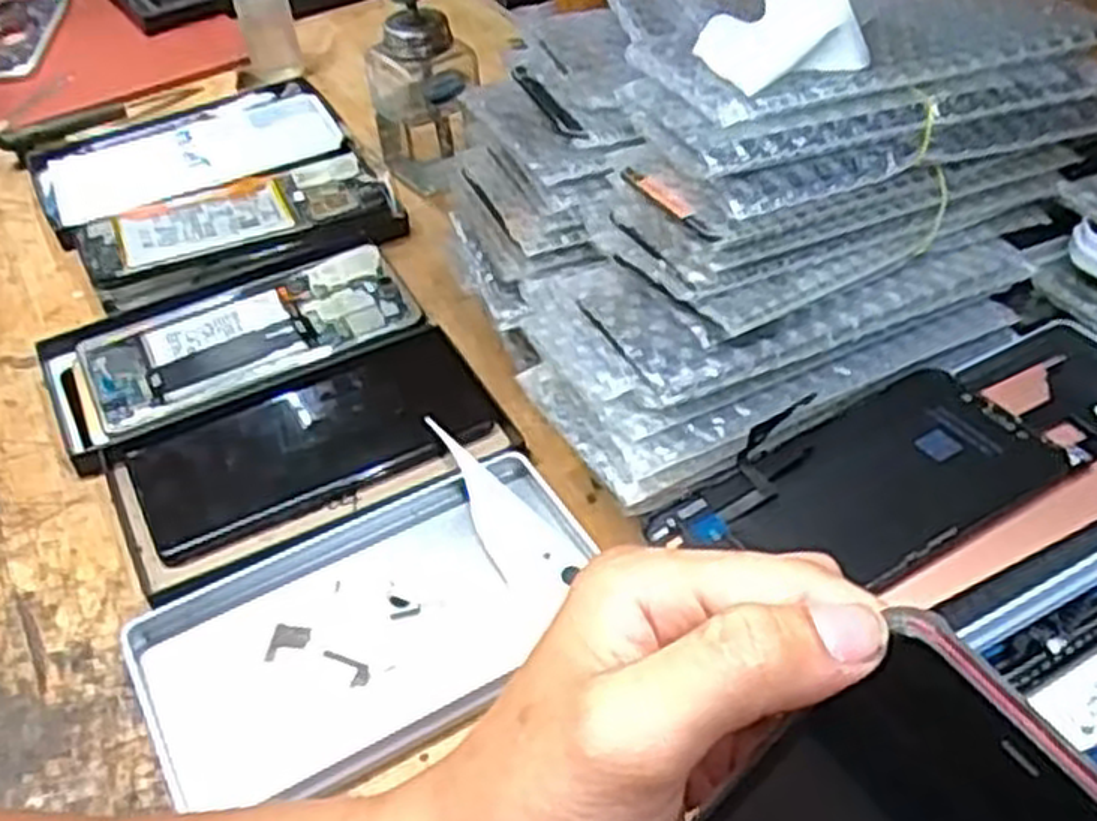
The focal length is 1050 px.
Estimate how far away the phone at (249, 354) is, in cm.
54.1
